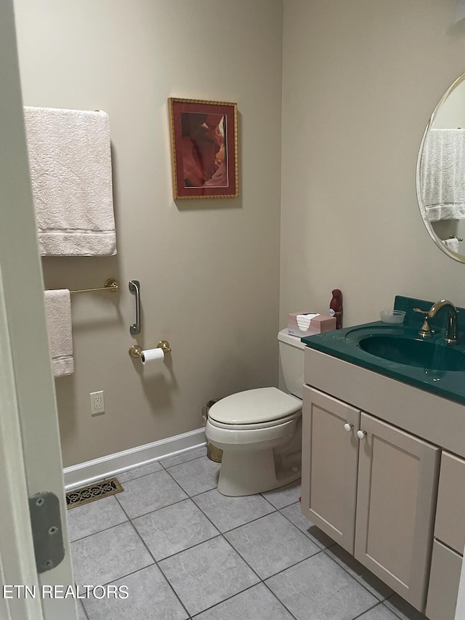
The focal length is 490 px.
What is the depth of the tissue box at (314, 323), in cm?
237.8
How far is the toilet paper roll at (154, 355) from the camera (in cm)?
245.7
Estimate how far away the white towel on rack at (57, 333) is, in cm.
218.9
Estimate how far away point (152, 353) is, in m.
2.480
